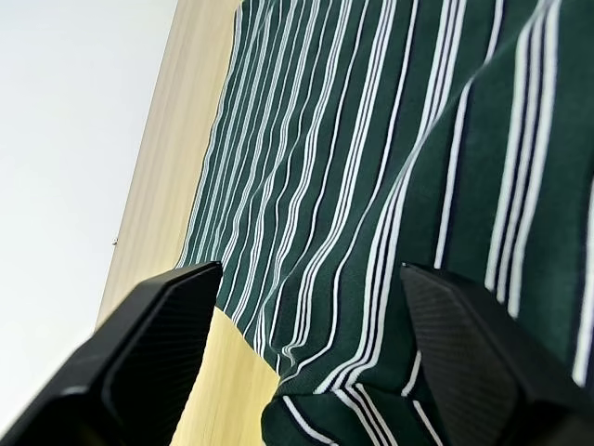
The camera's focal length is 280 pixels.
### Along the optical axis, what's the offset from the point at (574, 253) to the wooden table seen at (168, 159)? Round it. Spell it out.
Fifteen inches

### Camera distance of the point at (199, 249)? Round it. Spell it out.
Eleven inches

### Which of the point at (380, 338) or the point at (364, 181) is the shorter distance from the camera?
The point at (380, 338)

### What's the camera's distance to the point at (164, 259)? Round it. Spell it out.
Fourteen inches

### Give me the depth of the point at (27, 292). Round it. Spell it out.
Twenty-four inches

### What's the distance to the point at (401, 202) from the camera position? Round it. Spell it out.
Four inches

